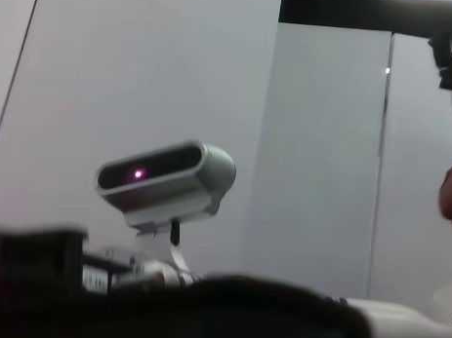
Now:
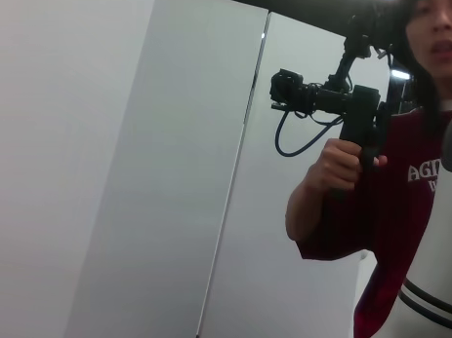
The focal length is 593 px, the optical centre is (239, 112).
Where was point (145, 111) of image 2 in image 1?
[280, 144]
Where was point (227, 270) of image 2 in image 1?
[381, 297]
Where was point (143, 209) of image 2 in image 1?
[288, 239]
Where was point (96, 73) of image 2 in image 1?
[228, 97]
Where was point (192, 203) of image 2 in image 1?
[336, 230]
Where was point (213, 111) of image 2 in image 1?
[346, 137]
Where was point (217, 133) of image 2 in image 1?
[352, 159]
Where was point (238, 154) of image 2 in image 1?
[377, 177]
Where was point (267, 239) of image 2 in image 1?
[419, 262]
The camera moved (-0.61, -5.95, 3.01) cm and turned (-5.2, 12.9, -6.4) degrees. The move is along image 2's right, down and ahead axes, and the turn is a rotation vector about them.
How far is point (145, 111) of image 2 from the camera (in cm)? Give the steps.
In image 1: (280, 144)
Lens distortion: small
Without the rotation = (280, 144) rotated by (5.2, -12.9, 6.4) degrees = (145, 87)
Shift in y = 87 − 111 = -24 px
Pixels from centre = 87 − 112 = -25 px
Depth = (focal length × move down − pixels from centre × move ahead) ÷ shift = (593 × (-5.95) − (-25) × 3.01) ÷ (-24) = (-3528.35 − (-75.25)) ÷ (-24) = -3453.1 ÷ (-24) = 143.9 cm
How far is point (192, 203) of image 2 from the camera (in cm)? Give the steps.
In image 1: (336, 230)
Lens distortion: small
Without the rotation = (336, 230) rotated by (5.2, -12.9, 6.4) degrees = (191, 176)
Shift in y = 176 − 203 = -27 px
Pixels from centre = 176 − 112 = 64 px
Depth = (focal length × move down − pixels from centre × move ahead) ÷ shift = (593 × (-5.95) − 64 × 3.01) ÷ (-27) = (-3528.35 − 192.64) ÷ (-27) = -3720.99 ÷ (-27) = 137.8 cm
